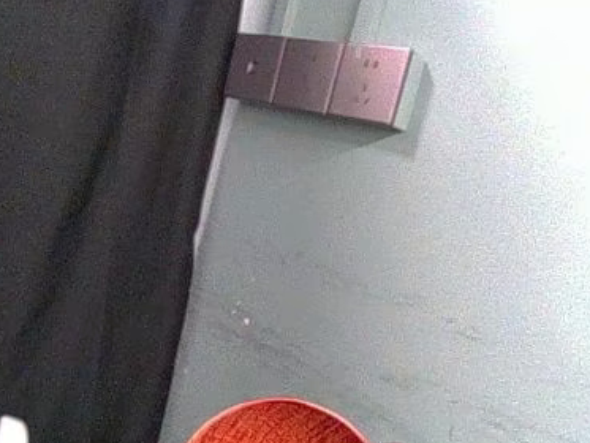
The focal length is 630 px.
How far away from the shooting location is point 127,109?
2.653 ft

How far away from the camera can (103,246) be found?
2.758ft

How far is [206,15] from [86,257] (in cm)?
36.3

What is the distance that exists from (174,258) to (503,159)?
45.1 centimetres

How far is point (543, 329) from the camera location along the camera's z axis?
0.641 m

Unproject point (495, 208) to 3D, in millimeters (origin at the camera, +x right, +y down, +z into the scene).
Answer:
(207, -13, 673)

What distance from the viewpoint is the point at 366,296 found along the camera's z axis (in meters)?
0.752

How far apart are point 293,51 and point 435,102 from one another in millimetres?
185

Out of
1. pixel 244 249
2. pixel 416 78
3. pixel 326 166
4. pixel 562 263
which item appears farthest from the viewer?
pixel 244 249

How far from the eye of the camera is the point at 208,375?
886 millimetres

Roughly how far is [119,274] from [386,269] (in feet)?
1.223

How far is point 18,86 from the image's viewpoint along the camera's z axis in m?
0.720

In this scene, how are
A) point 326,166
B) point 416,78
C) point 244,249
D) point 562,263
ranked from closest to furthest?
point 562,263, point 416,78, point 326,166, point 244,249

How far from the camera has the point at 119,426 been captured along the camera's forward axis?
88.8 centimetres

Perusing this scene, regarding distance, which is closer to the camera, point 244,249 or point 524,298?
point 524,298

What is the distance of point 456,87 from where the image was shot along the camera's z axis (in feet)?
2.310

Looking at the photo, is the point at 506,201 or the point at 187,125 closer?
the point at 506,201

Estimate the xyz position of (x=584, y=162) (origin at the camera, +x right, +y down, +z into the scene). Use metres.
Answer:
(0.276, -0.056, 0.629)

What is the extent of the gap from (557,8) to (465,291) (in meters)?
0.299

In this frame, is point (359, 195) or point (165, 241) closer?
point (359, 195)

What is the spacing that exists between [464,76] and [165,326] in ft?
1.681

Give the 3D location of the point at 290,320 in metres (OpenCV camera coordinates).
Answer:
(-0.007, 0.129, 0.812)

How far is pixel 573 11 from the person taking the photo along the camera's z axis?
64.2 cm
